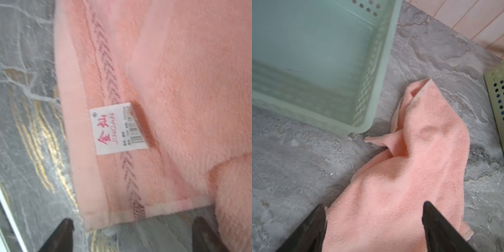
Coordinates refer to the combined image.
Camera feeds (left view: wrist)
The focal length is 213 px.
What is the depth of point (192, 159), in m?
0.11
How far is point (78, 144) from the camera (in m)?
0.14
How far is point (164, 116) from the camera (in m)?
0.11
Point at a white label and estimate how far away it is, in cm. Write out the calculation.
Location: (118, 131)
Endpoints: (92, 132), (138, 125)
Size in the image = √((138 − 92)² + (132 − 125)²) = 47 px
Actual size ≈ 3.0 cm
Depth = focal length × actual size / size in the image = 213 × 3.0 / 47 = 13.6 cm
